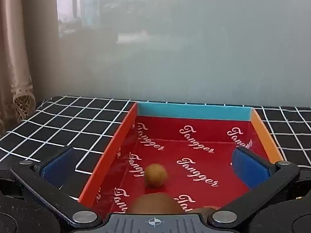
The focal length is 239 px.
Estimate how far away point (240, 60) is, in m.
0.473
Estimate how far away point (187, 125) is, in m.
0.332
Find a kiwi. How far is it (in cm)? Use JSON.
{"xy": [155, 202], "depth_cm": 16.9}
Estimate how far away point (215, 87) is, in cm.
50.1
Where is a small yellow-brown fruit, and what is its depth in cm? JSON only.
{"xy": [155, 175], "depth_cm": 24.2}
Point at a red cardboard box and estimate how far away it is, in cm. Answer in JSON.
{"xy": [256, 125], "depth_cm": 28.0}
